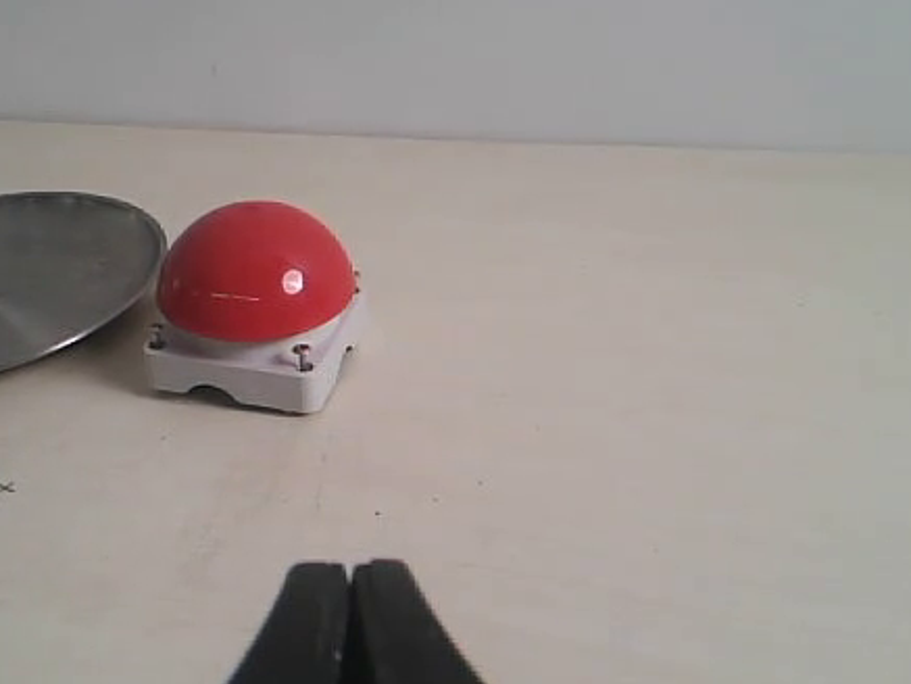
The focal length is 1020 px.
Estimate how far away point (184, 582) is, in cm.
36.8
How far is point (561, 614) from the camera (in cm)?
34.2
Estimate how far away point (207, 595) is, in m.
0.36
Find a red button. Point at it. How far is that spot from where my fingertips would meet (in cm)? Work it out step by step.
Where the fingertips would meet: at (352, 642), depth ≈ 12.0 cm
Red button: at (255, 272), depth ≈ 43.6 cm
Forward = object depth - fingertip depth = 43.6 - 12.0 = 31.6 cm
Right of the fingertips ≈ -3.7 cm
Down from the fingertips ≈ -6.8 cm
Straight-line distance = √(forward² + right² + down²) = √(31.6² + (-3.7)² + (-6.8)²) = 32.5 cm
